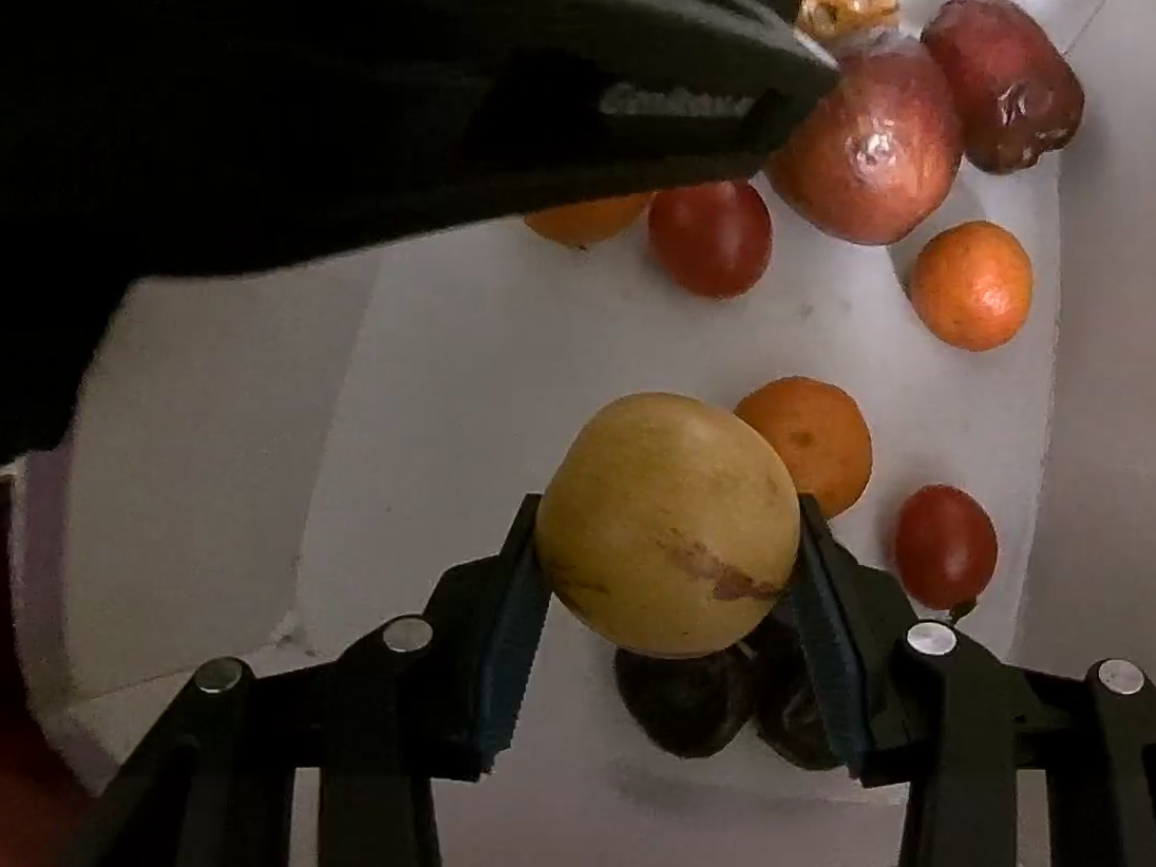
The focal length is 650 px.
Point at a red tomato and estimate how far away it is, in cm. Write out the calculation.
Pixel: (708, 236)
Opposite edges: (649, 240), (771, 240)
Size in the image = 771 − 649 = 122 px
True size ≈ 3.6 cm
Depth = focal length × true size ÷ size in the image = 650 × 3.6 ÷ 122 = 19.2 cm
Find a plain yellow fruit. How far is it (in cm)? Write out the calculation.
Pixel: (667, 517)
Opposite edges: (562, 459), (780, 595)
Size in the image = √((780 − 562)² + (595 − 459)²) = 257 px
True size ≈ 4.2 cm
Depth = focal length × true size ÷ size in the image = 650 × 4.2 ÷ 257 = 10.6 cm
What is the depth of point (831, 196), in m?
0.175
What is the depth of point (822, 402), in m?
0.175
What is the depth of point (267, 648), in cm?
17.0
